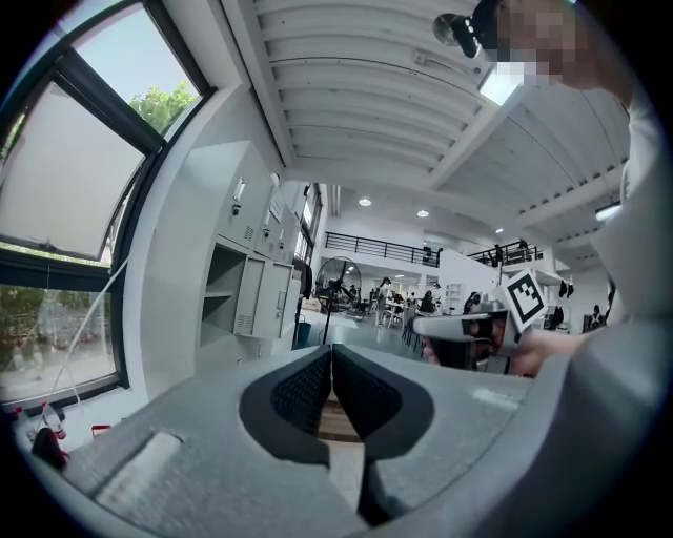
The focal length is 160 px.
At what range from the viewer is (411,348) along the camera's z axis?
2.827m

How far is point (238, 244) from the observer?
2.188 ft

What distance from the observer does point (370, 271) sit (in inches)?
210.54

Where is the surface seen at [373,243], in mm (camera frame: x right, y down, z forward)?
(1346, -798, 5320)

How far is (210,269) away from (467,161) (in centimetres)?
267.9

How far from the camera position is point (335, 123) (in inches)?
52.38

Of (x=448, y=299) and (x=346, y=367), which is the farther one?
(x=448, y=299)

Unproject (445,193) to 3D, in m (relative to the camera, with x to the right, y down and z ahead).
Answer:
(1.517, -0.997, 1.805)

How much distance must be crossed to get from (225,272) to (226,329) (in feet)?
1.017

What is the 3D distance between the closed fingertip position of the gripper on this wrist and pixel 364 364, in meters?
0.034

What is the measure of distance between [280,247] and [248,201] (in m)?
0.518

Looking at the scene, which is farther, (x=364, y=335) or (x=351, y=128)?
(x=364, y=335)

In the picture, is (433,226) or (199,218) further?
(433,226)

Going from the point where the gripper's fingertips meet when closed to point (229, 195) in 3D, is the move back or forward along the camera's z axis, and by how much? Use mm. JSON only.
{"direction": "forward", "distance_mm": 430}

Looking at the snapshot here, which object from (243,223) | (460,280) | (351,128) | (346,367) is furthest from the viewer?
(460,280)

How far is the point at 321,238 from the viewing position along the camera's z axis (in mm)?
5252

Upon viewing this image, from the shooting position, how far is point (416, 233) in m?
5.248

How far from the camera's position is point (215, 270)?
0.765 m

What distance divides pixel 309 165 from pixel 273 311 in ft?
6.335

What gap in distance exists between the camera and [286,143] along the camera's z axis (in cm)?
152.7

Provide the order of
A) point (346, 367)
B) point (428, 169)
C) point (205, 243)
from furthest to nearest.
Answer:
1. point (428, 169)
2. point (205, 243)
3. point (346, 367)

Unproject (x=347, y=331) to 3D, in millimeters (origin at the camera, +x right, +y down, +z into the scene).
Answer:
(308, 1564, 3624)

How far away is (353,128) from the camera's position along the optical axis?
136.1cm

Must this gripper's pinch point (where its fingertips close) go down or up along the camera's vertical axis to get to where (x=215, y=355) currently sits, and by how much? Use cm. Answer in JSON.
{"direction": "down", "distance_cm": 35.4}

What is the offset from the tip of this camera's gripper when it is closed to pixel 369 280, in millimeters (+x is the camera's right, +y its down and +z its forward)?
(1187, 415, 5215)

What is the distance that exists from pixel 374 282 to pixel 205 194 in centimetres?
521.2

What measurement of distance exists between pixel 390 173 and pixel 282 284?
1.916 m
